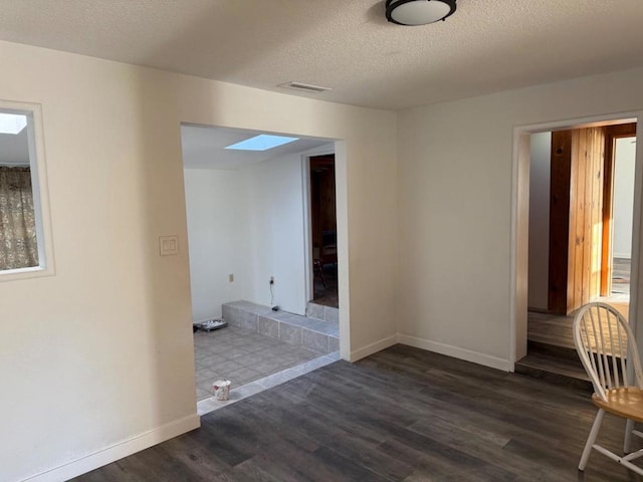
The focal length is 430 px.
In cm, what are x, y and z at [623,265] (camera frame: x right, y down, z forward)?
(517, 42, 730)

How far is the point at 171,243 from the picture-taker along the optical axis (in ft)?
8.89

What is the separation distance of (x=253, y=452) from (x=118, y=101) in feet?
7.24

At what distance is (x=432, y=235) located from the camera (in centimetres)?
406

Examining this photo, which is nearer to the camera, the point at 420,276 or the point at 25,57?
the point at 25,57

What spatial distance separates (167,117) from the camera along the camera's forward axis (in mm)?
2631

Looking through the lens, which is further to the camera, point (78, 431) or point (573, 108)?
point (573, 108)

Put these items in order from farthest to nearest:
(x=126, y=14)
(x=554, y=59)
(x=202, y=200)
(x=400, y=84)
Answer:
(x=202, y=200), (x=400, y=84), (x=554, y=59), (x=126, y=14)

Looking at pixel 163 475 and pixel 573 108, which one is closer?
pixel 163 475

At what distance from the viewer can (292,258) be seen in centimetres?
569

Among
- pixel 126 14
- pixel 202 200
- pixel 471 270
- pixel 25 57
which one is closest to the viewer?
pixel 126 14

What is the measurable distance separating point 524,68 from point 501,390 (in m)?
2.34

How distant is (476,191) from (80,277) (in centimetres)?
307

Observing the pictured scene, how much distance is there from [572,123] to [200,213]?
4670mm

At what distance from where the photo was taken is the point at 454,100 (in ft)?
12.3

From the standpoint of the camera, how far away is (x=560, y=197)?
178 inches

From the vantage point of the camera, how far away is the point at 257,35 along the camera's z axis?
2.09 metres

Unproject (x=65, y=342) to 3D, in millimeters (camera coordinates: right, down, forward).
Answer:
(-1395, 556, 2326)

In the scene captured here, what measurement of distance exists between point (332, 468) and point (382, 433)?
479 mm

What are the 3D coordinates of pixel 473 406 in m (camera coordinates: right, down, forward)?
(1.09, 1.18, 3.05)

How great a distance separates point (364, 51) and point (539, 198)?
3.22 m

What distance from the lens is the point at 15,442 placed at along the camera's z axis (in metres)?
2.19

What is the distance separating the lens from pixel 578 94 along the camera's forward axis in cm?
311
